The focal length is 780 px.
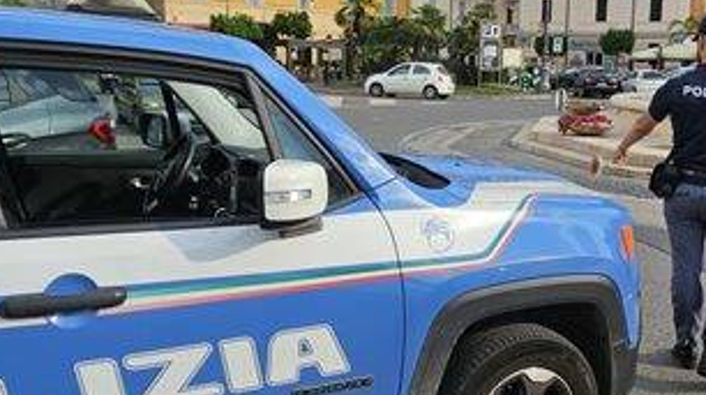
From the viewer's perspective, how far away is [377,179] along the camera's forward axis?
8.35ft

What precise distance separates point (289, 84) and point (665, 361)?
3077 millimetres

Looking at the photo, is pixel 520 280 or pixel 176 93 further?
pixel 176 93

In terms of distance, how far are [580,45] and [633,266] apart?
2263 inches

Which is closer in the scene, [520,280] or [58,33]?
[58,33]

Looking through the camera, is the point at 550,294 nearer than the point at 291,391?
No

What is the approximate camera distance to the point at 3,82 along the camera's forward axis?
255 centimetres

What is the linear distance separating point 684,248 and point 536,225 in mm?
1739

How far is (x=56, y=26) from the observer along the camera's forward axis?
2210 mm

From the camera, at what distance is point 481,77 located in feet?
143

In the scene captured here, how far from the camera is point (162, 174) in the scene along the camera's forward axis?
3.10 m

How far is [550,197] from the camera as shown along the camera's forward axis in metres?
2.96

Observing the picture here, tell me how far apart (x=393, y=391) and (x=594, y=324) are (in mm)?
933

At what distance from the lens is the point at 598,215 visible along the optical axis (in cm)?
298

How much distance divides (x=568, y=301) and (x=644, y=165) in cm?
955

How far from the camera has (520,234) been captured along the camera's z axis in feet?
8.87

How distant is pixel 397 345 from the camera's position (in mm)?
2457

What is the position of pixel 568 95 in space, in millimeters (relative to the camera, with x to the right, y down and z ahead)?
(10589, -4974, 37171)

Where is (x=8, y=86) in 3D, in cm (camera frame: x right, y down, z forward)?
(-109, -36, 263)

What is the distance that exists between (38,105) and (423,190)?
1593mm

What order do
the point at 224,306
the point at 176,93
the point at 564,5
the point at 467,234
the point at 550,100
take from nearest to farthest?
the point at 224,306 < the point at 467,234 < the point at 176,93 < the point at 550,100 < the point at 564,5

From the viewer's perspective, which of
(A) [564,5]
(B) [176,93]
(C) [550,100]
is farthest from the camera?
(A) [564,5]

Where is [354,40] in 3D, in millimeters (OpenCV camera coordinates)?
(192, -10046, 49841)
